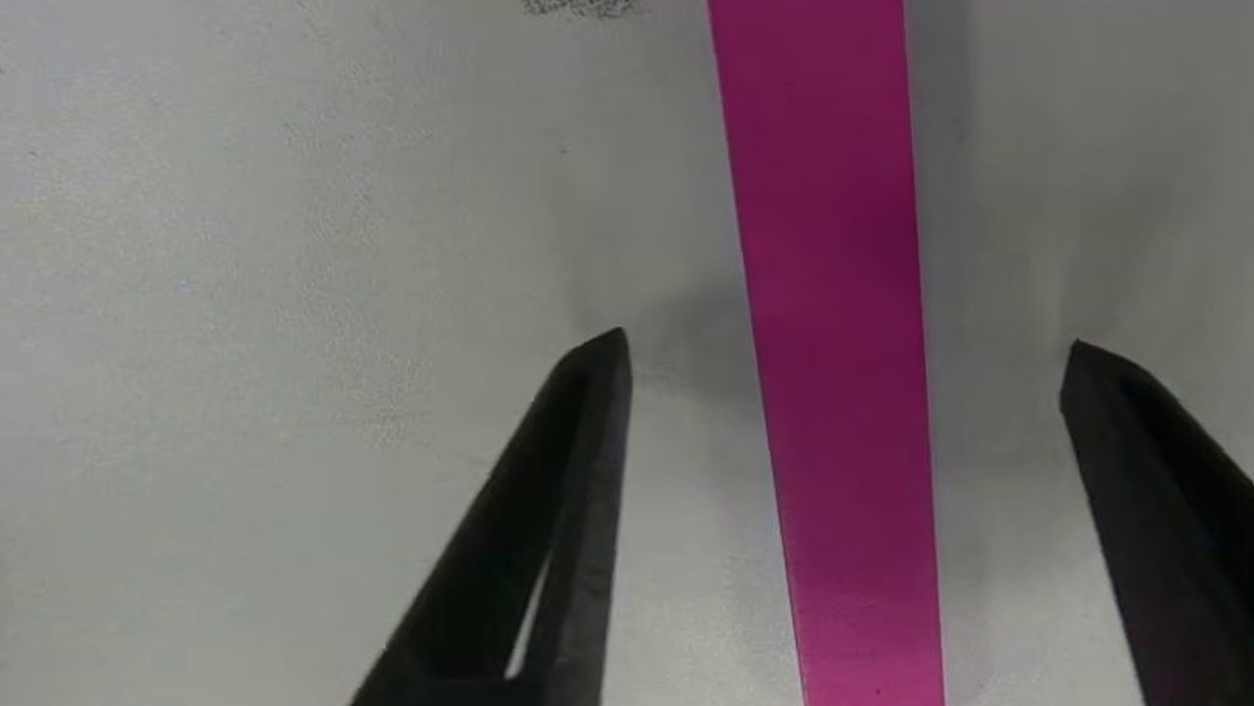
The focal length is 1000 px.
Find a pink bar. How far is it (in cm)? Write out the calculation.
Location: (825, 243)
Edge pixels: (751, 323), (923, 312)
Span in the image = √((923 - 751)² + (323 - 312)²) = 172 px
Actual span ≈ 2.0 cm
Distance from the camera = focal length × actual span / span in the image = 1000 × 2.0 / 172 = 11.6 cm
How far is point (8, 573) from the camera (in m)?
0.140
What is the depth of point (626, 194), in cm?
11.9
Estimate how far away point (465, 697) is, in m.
0.073
